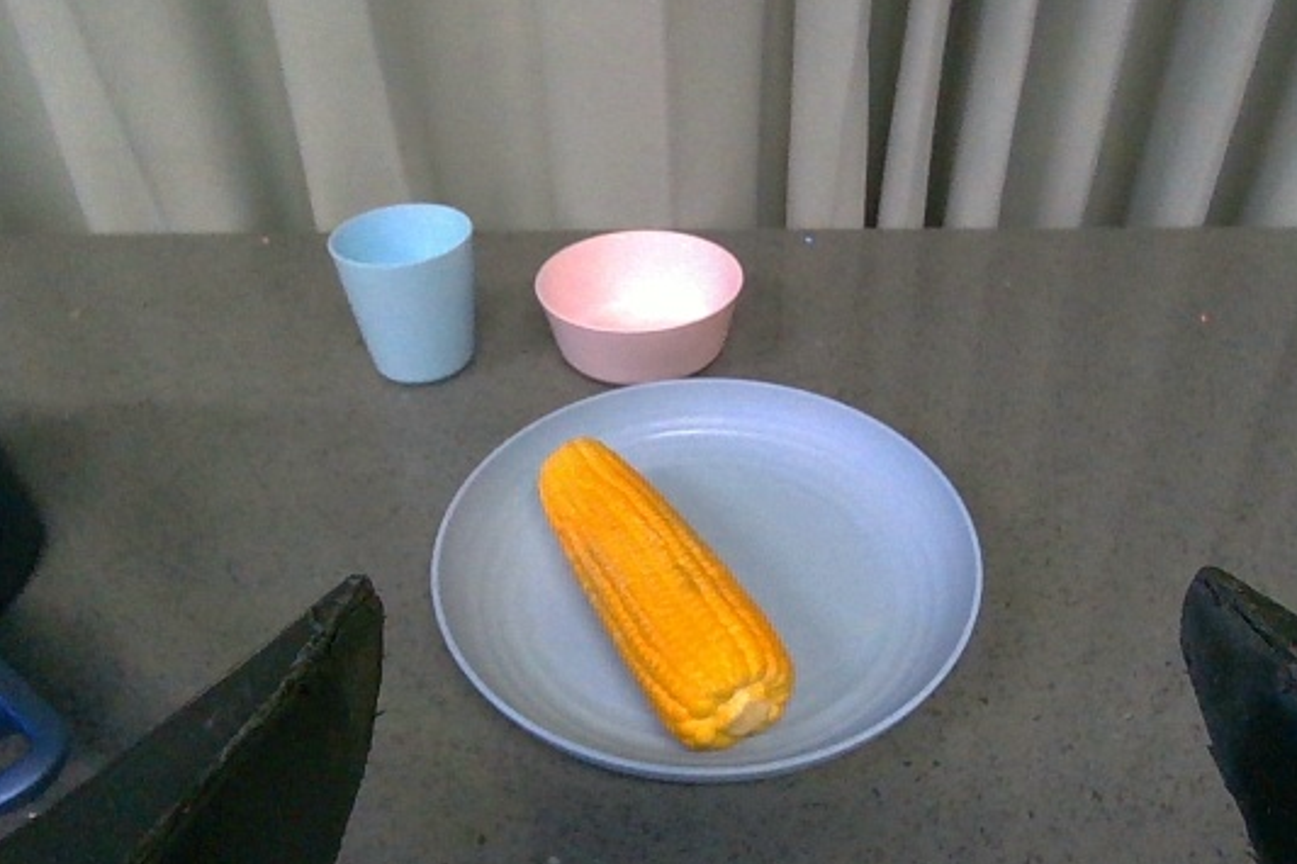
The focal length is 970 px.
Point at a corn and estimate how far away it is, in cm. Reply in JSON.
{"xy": [694, 638], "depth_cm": 33.8}
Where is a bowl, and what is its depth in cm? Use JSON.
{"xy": [641, 303], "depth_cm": 61.3}
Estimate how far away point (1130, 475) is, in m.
0.483
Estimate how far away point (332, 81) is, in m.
0.657
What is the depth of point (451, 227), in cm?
55.9
